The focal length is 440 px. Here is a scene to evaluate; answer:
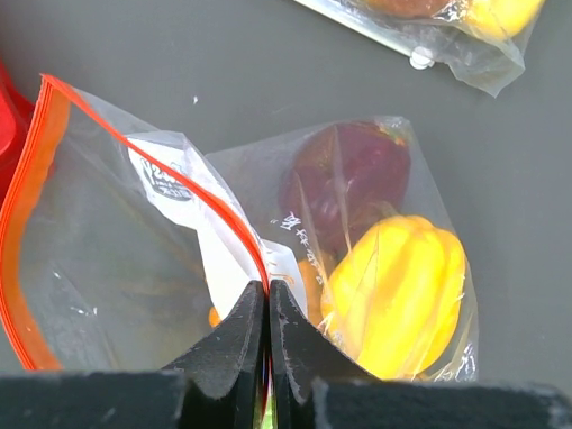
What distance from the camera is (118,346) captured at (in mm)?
317

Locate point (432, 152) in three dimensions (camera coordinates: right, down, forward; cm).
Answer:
(11.0, -4.7, 33.5)

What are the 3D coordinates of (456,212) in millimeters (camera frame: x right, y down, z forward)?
(124, -1, 322)

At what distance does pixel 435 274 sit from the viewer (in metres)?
0.25

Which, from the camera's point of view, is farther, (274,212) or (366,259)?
(274,212)

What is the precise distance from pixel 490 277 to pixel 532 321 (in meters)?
0.04

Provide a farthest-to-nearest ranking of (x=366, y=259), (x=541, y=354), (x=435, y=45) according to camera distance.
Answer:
1. (x=435, y=45)
2. (x=541, y=354)
3. (x=366, y=259)

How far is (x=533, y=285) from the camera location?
30.5 centimetres

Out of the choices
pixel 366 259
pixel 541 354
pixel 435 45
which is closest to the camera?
pixel 366 259

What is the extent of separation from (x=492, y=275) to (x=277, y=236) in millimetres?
154

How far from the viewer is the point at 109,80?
14.75 inches

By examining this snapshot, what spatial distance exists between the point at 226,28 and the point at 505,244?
0.28m

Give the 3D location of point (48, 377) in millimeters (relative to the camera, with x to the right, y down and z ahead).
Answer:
(-18, 13, 33)

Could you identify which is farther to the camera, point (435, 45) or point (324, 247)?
point (435, 45)

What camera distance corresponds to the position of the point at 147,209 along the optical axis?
337 mm

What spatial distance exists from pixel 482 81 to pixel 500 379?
20.9 cm

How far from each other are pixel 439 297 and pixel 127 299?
0.724ft

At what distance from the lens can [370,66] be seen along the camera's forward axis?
0.36m

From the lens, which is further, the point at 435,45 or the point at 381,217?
the point at 435,45

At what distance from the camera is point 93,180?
352 millimetres

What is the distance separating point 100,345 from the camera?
31.7cm

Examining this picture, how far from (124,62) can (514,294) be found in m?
0.36

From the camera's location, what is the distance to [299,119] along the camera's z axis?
351mm
